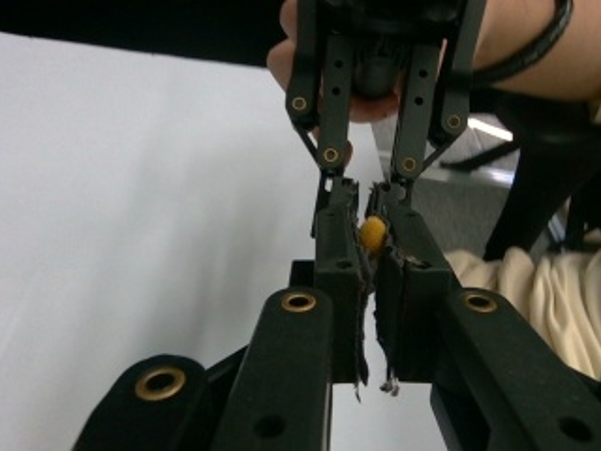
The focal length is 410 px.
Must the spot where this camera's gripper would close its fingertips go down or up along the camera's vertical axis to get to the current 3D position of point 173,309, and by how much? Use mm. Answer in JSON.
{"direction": "down", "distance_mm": 49}

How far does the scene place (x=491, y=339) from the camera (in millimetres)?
61

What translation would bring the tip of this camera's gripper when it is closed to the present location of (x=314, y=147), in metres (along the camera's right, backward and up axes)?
(-0.011, -0.046, 0.038)

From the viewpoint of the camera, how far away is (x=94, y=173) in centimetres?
35.3

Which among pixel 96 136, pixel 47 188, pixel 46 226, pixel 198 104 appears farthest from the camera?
pixel 198 104

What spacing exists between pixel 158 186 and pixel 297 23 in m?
0.241

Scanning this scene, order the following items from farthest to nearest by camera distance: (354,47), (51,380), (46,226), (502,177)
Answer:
(502,177)
(46,226)
(51,380)
(354,47)

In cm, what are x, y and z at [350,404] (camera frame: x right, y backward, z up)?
(3.2, -25.7, -11.4)

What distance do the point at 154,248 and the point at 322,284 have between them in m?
0.258

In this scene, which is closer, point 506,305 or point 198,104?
point 506,305

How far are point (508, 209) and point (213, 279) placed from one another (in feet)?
1.172

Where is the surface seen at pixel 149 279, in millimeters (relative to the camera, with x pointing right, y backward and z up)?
(-106, -295, -38)

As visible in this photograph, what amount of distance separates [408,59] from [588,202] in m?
1.259

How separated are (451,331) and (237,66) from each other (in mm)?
488

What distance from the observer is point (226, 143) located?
0.404 meters

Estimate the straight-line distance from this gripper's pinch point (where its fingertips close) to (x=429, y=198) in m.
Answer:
1.180

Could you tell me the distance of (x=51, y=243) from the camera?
0.303 metres

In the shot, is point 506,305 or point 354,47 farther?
point 354,47

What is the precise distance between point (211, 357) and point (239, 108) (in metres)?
0.277

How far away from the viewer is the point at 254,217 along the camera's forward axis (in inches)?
13.71

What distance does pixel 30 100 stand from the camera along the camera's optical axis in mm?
401

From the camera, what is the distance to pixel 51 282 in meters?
0.284

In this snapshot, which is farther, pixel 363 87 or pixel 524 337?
pixel 363 87

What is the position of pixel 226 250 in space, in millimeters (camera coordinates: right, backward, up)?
(-57, -321, -20)

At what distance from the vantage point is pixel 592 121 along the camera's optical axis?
13.89 inches

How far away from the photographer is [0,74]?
42.0cm

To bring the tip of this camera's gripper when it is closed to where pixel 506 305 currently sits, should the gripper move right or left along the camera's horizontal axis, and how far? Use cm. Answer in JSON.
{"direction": "right", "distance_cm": 1.9}
